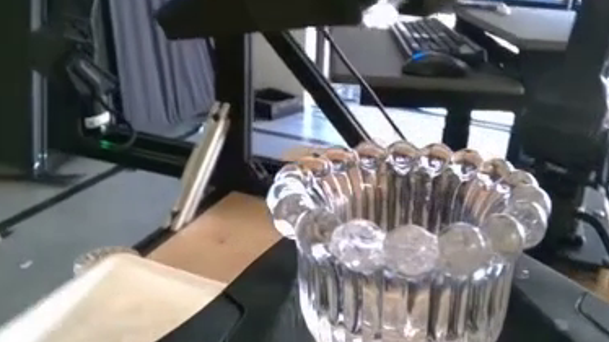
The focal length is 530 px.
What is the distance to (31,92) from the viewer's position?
2.488 meters

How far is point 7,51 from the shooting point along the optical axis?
96.00 inches

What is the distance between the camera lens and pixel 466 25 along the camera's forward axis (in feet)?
4.179

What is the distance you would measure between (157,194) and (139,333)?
232.5 cm

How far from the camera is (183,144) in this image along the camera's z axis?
72.3 cm

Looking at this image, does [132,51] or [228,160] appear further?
[132,51]

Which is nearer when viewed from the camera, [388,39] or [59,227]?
[388,39]

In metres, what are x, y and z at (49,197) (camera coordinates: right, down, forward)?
(-1.110, 0.115, 2.392)

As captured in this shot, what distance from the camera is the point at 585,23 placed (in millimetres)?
470

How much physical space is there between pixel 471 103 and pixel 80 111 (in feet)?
2.118

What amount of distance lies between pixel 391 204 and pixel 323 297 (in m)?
0.029

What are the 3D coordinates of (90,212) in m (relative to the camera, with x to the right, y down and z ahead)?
(-0.890, 0.171, 2.278)

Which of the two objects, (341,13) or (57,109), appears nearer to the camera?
(341,13)

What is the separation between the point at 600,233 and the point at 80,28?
65.2 cm

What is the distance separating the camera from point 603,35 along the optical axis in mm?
464

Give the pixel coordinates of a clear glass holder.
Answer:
(407, 271)

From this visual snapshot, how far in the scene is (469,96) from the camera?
0.940 m

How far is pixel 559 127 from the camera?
18.70 inches
